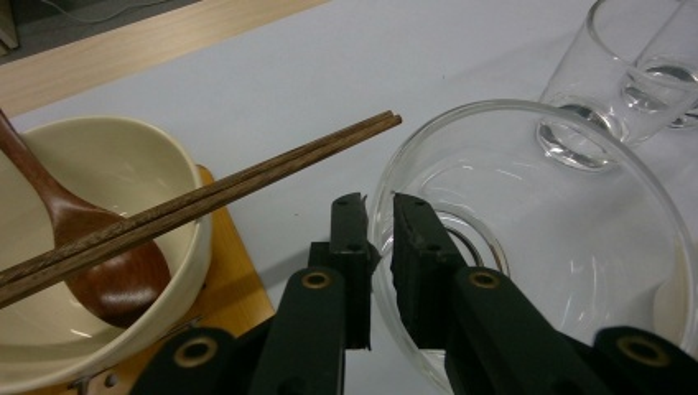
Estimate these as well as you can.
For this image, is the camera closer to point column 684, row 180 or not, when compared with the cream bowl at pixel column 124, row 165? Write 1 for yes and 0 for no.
0
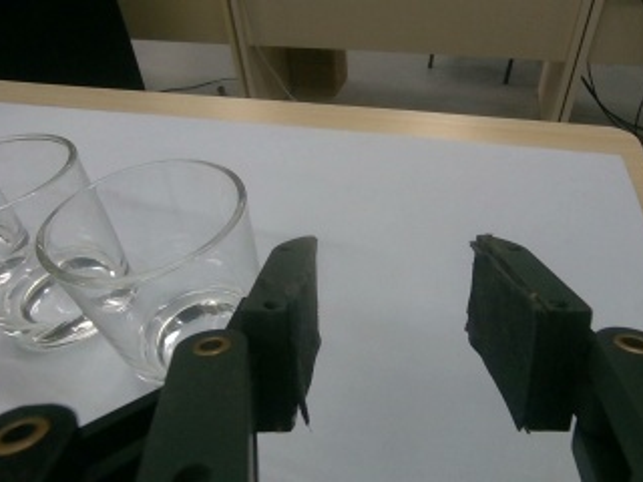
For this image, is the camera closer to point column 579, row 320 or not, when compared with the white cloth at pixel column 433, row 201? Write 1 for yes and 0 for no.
1
